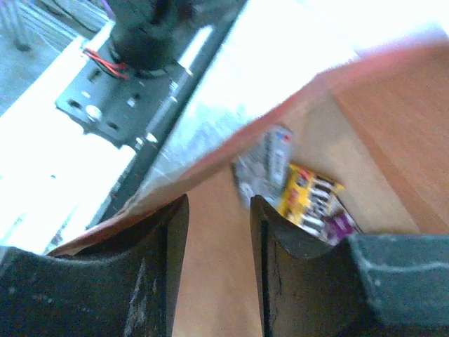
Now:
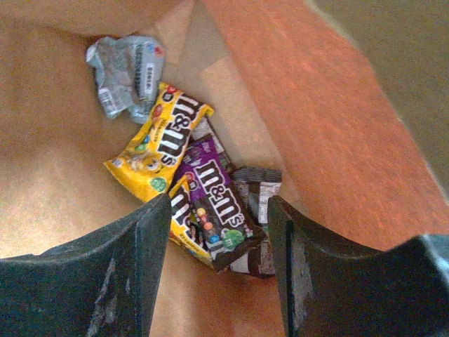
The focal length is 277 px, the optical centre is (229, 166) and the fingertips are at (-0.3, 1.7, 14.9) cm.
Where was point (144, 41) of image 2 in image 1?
[273, 129]
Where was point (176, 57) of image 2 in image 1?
[301, 139]
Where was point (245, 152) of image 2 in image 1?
[374, 222]
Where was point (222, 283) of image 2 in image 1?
out of view
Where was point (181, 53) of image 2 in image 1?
[304, 133]
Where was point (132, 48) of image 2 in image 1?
[262, 137]
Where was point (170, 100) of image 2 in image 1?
[305, 184]
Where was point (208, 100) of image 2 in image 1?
[334, 176]
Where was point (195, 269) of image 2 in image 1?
out of view
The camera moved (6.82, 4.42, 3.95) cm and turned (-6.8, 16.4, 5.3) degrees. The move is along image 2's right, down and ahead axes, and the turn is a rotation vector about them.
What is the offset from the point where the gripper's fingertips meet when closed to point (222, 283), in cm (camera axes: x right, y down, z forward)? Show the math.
Same point in image 1: out of view, so can't triangulate
Estimated depth ≈ 29.3 cm
Right of the camera = (x - centre x) × depth / focal length = (222 - 229) × 29.3 / 277 = -0.7 cm
Down from the camera = (y - centre y) × depth / focal length = (283 - 166) × 29.3 / 277 = 12.4 cm
From the fingertips = (right, down, depth) - fingertips = (-0.7, 12.4, 29.3) - (-0.3, 1.7, 14.9) = (-0.4, 10.7, 14.4) cm
Would the fingertips close on that exact spot? no
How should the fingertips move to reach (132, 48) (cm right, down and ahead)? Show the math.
Same point in image 1: (262, 137)
Lens distortion: small
Without the rotation = (262, 137) rotated by (6.8, -16.4, -5.3) degrees = (177, 103)
Disparity in y = 103 - 48 = 55 px
Pixels from centre = 103 - 166 = -63 px
Depth = (focal length × move down - pixels from centre × move ahead) / disparity = (277 × 4.42 - (-63) × 3.95) / 55 = (1224.34 - (-248.85)) / 55 = 1473.19 / 55 = 26.8 cm
Right of the camera = (x - centre x) × depth / focal length = (132 - 229) × 26.8 / 277 = -9.4 cm
Down from the camera = (y - centre y) × depth / focal length = (48 - 166) × 26.8 / 277 = -11.4 cm
From the fingertips = (right, down, depth) - fingertips = (-9.4, -11.4, 26.8) - (-0.3, 1.7, 14.9) = (-9.1, -13.1, 11.9) cm
Would the fingertips close on that exact spot? no
